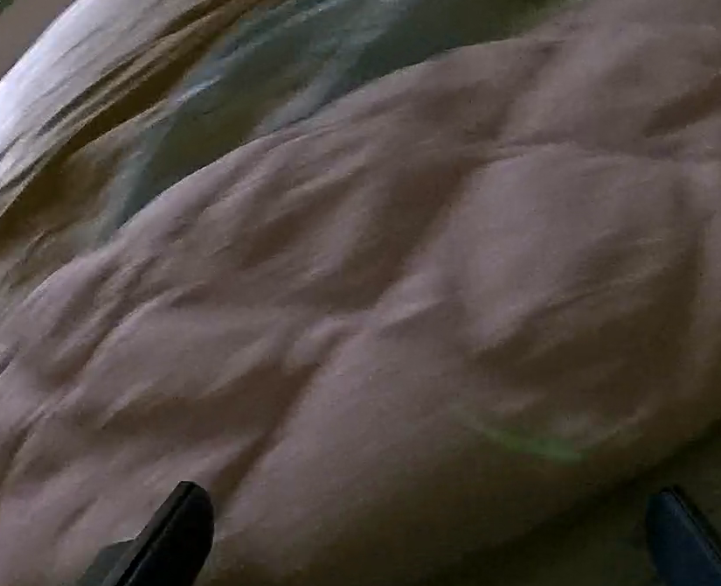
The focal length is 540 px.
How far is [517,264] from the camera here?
12.4 cm

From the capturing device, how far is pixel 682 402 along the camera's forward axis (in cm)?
9.9

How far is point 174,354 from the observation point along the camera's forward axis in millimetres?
145

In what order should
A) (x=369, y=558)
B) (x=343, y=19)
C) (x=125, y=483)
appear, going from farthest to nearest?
(x=343, y=19) → (x=125, y=483) → (x=369, y=558)

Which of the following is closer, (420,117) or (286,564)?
(286,564)

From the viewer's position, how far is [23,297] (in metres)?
0.300

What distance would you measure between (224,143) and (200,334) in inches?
5.19

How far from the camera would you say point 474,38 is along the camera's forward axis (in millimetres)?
209

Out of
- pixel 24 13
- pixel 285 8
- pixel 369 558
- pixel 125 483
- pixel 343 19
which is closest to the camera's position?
pixel 369 558

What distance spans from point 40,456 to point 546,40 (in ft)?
0.740

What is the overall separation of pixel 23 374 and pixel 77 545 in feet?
0.268

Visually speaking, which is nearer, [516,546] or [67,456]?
[516,546]

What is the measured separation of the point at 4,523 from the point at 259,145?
0.525ft

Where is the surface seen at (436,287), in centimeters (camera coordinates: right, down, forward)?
(1.8, -0.1, 13.0)

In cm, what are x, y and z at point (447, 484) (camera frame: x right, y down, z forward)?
(1.7, 3.9, 10.3)

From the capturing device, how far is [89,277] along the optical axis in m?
0.186

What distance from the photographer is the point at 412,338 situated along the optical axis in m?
0.123

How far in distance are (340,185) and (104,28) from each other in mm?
700

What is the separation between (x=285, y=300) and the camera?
0.144 meters

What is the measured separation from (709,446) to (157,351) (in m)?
0.149

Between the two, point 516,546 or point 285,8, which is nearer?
point 516,546

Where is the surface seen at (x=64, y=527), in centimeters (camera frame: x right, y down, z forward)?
(-8.5, 6.2, 12.2)

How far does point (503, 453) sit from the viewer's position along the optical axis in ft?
0.342
